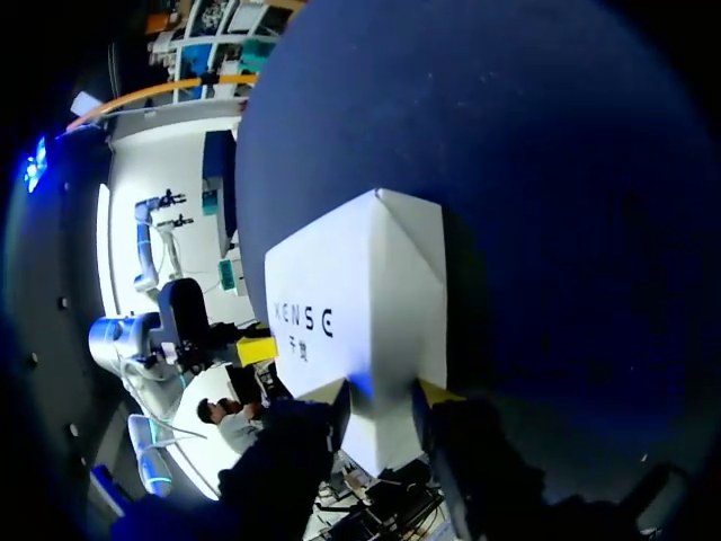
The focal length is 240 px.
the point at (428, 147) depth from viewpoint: 4.3 inches
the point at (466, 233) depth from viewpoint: 4.2 inches
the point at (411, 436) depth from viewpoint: 4.3 inches
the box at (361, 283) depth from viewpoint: 3.7 inches
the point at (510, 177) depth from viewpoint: 3.2 inches
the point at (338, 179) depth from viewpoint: 7.0 inches
